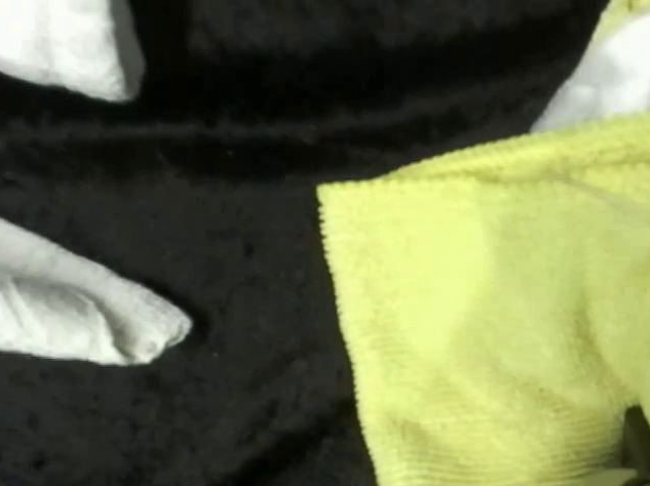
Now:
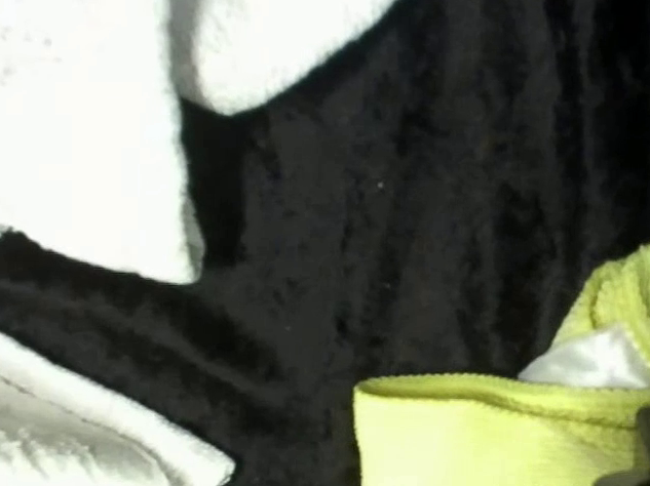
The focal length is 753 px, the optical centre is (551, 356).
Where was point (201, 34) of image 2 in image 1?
out of view
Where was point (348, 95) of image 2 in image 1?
out of view
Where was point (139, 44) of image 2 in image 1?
out of view
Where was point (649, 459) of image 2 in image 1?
on the gripper
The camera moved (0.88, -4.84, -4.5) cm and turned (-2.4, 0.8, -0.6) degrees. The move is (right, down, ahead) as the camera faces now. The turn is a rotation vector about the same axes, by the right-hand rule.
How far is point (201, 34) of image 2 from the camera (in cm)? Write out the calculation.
Match in image 1: out of view, so can't triangulate
Depth ~ 16.3 cm
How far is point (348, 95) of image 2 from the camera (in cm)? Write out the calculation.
Match in image 1: out of view, so can't triangulate
Depth ~ 18.4 cm
